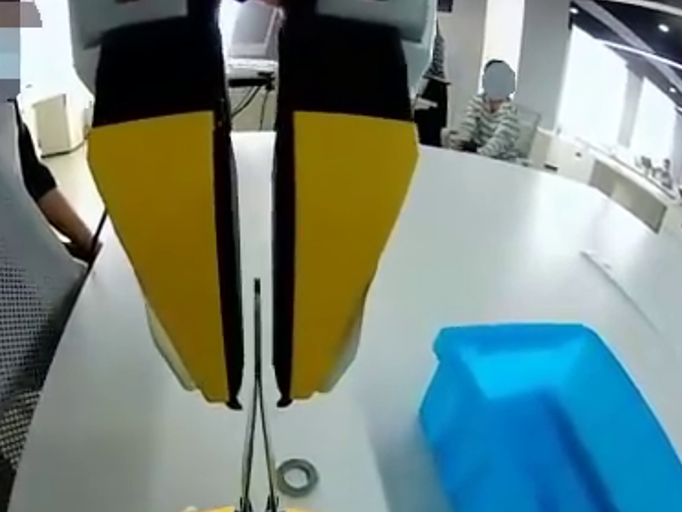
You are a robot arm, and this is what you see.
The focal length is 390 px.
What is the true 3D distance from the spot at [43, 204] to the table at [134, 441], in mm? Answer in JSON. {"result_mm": 727}
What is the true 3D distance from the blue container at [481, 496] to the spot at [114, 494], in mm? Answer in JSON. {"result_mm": 154}
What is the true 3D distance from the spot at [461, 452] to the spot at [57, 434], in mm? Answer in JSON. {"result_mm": 191}
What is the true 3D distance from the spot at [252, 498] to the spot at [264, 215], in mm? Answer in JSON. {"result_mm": 286}
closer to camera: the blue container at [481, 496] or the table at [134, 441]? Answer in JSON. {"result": "blue container"}
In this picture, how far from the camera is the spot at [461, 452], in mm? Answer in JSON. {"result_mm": 143}
